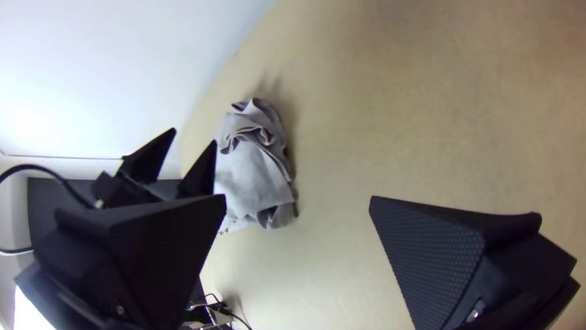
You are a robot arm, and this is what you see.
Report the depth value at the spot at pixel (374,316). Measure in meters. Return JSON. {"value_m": 0.233}
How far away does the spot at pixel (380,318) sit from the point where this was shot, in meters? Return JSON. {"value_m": 0.227}
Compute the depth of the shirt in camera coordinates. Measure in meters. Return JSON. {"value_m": 0.371}
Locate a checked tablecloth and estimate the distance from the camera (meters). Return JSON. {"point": null, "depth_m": null}
